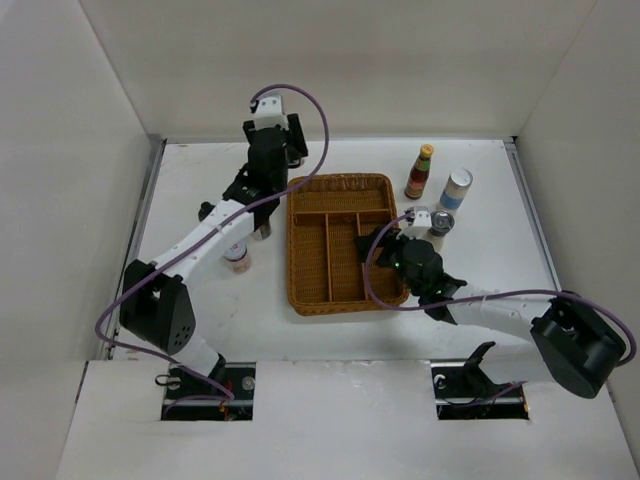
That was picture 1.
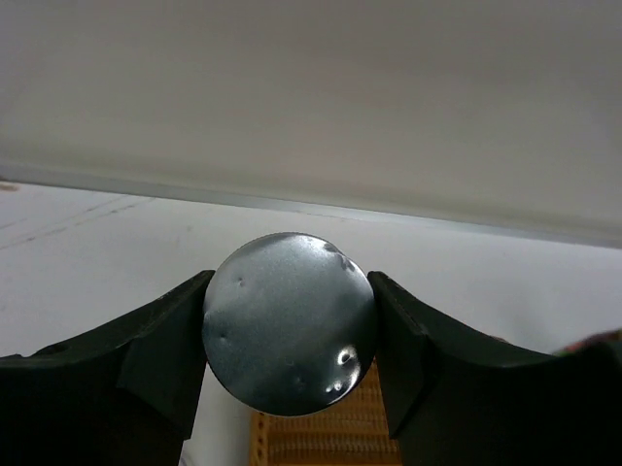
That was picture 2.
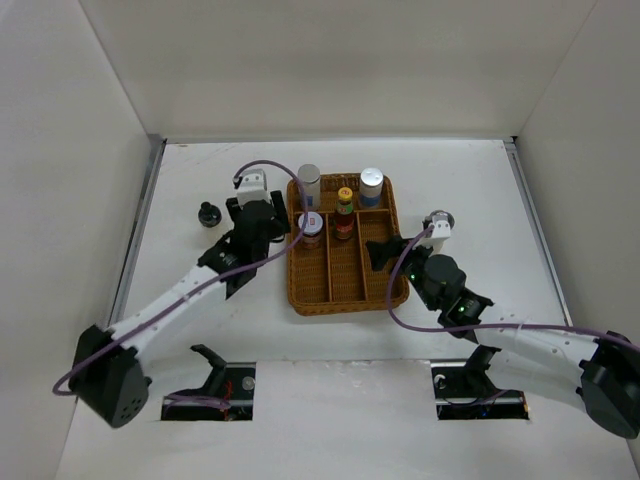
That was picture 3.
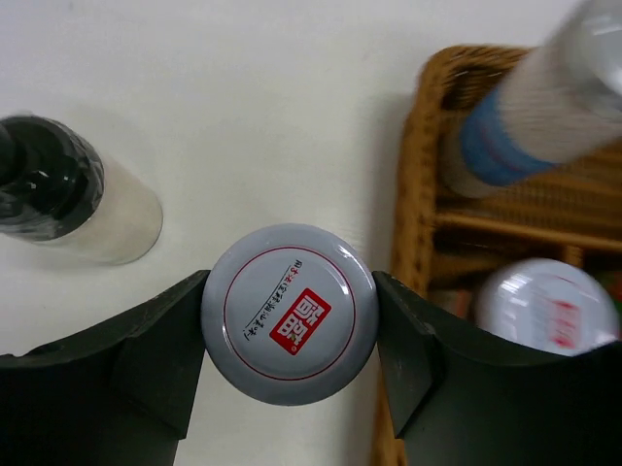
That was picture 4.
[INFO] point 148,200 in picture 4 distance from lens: 10 inches
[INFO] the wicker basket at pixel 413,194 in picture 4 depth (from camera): 9 inches
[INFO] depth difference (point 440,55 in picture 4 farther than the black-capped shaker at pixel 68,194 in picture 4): 3 inches
